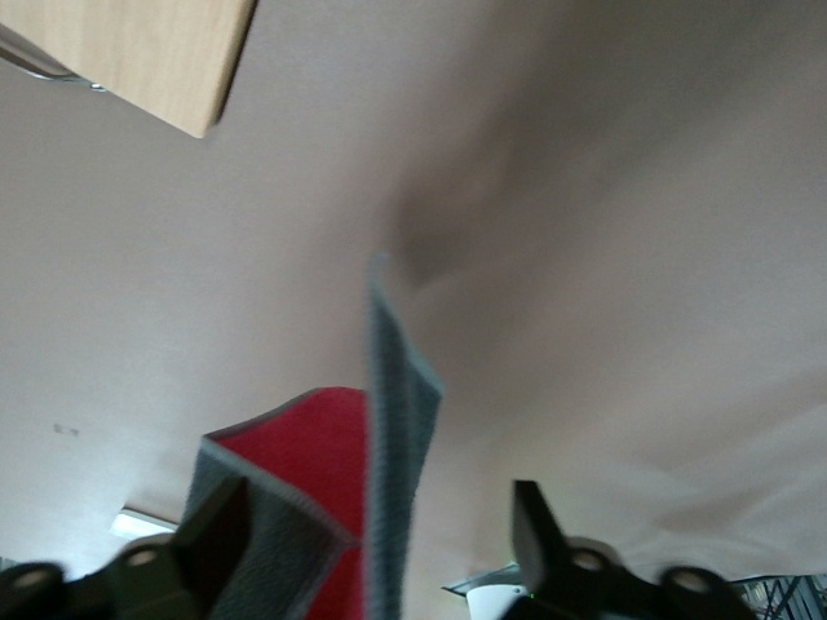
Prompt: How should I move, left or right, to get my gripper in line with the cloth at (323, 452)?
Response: Left.

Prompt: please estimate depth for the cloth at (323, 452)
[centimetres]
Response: 20.0 cm.

